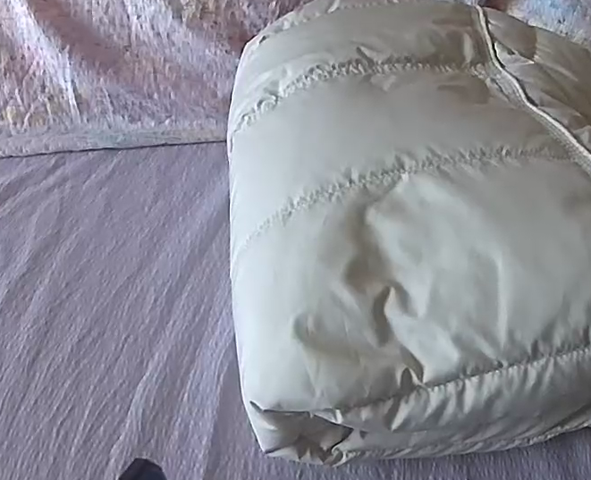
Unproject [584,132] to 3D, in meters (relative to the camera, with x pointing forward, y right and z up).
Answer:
(0.255, 0.146, 0.060)

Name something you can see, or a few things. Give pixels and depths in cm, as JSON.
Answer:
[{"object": "puffy grey jacket", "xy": [476, 230], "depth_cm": 21.5}, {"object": "bed", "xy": [2, 355], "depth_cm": 29.0}]

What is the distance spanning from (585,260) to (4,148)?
0.45 meters

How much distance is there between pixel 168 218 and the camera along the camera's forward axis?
1.241ft

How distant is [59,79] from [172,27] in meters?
0.11

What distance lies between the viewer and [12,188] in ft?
1.33

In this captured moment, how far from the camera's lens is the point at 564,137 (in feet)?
0.83

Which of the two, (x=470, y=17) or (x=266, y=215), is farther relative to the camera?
(x=470, y=17)

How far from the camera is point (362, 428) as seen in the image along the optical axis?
0.21 m

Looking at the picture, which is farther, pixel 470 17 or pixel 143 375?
pixel 470 17

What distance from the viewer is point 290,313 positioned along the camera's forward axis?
218mm

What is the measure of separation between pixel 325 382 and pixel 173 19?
0.32m

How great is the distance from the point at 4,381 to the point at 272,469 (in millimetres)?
163

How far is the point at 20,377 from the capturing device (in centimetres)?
27.9

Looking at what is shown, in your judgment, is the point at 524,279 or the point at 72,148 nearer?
the point at 524,279

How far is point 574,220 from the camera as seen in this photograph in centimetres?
21.1

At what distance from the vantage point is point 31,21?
407 mm

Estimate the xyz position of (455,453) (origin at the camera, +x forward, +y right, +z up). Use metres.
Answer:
(0.245, 0.076, -0.104)
